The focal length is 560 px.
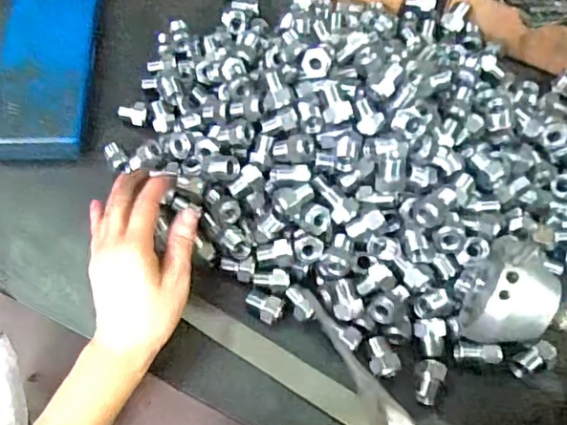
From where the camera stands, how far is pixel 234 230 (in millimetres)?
461

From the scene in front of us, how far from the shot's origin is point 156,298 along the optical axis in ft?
1.23

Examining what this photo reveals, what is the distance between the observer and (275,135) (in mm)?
469

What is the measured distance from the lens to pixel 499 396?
435mm

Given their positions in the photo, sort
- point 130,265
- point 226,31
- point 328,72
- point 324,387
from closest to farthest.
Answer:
1. point 130,265
2. point 324,387
3. point 328,72
4. point 226,31

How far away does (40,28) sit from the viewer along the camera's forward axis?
21.55 inches

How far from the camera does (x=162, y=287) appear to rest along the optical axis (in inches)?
14.89

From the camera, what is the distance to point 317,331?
439 mm

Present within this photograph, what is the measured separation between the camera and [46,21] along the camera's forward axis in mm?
554

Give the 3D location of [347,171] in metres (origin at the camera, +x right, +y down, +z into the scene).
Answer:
(0.046, -0.031, 0.455)

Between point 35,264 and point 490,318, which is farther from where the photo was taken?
point 35,264

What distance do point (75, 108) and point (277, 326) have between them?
0.917ft

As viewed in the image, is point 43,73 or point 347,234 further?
point 43,73

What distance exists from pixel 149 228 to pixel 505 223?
289 millimetres

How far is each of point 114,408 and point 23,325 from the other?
0.12m

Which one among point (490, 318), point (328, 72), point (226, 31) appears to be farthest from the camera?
point (226, 31)

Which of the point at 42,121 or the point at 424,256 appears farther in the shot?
the point at 42,121

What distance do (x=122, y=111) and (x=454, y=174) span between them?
298 millimetres

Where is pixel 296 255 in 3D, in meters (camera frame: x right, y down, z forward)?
(0.008, 0.034, 0.442)

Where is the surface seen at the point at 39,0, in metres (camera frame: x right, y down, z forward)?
(-0.257, -0.222, 0.567)

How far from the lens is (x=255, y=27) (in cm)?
60.1

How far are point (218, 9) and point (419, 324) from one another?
40.2 cm

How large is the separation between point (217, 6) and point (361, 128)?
267 mm
